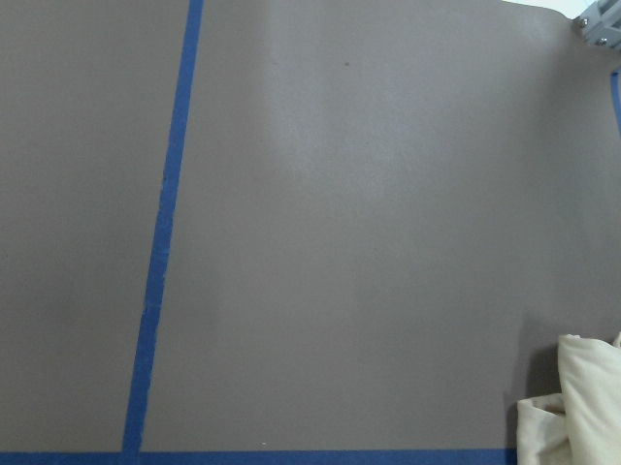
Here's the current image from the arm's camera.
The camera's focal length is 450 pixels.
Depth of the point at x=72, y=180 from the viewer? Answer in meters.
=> 0.271m.
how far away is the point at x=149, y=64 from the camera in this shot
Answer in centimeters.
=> 30.9cm.
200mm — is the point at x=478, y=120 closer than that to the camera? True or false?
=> False.
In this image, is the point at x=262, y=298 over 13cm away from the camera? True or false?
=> True.
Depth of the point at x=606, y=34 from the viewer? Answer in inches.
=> 17.2in.
